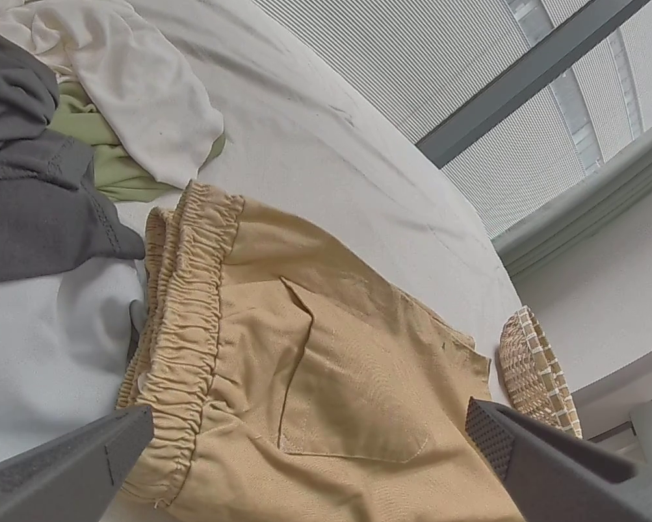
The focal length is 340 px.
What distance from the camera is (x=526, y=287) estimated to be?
194.2cm

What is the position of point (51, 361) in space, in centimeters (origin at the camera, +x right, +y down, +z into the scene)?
(-11.0, 4.3, 10.9)

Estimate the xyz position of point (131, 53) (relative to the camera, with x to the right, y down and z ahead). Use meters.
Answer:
(-0.147, -0.158, 0.205)

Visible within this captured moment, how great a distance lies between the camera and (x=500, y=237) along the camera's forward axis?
5.772ft

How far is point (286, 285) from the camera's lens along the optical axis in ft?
0.696

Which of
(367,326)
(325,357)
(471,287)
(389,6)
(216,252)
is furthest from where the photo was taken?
(389,6)

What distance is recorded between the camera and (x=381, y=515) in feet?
0.613

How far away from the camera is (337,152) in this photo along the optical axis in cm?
51.5

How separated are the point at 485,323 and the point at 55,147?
0.700 metres

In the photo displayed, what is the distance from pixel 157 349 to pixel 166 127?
184mm

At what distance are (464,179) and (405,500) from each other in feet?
5.028

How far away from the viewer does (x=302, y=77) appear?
0.646 metres

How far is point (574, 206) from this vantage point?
154.6cm

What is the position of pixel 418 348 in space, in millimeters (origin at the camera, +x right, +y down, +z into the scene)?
(96, 92, 343)

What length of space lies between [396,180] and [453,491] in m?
0.586

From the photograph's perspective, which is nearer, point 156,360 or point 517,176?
point 156,360

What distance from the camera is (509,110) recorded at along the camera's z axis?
1.226 metres

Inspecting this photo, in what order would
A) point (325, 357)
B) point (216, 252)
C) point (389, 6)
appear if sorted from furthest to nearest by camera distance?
1. point (389, 6)
2. point (325, 357)
3. point (216, 252)

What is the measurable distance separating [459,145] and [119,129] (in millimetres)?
1408

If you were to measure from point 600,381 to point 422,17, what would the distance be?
2.011 meters

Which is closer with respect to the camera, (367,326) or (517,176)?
(367,326)

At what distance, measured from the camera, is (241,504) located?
12.7 centimetres

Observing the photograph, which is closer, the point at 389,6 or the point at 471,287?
the point at 471,287
